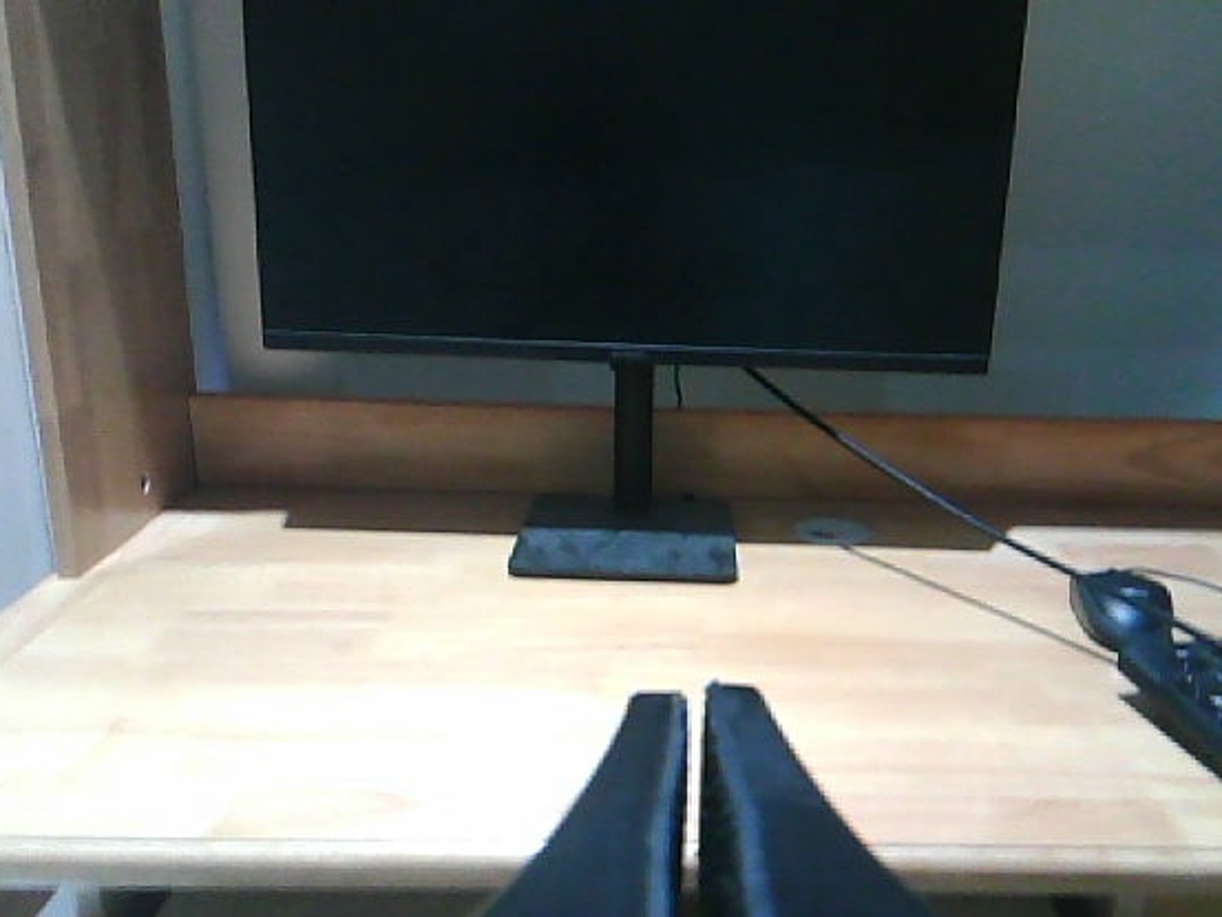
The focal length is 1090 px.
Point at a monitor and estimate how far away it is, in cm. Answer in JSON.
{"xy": [626, 175], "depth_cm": 78.3}
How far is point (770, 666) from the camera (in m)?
0.691
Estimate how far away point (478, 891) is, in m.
0.518
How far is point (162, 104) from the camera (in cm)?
87.0
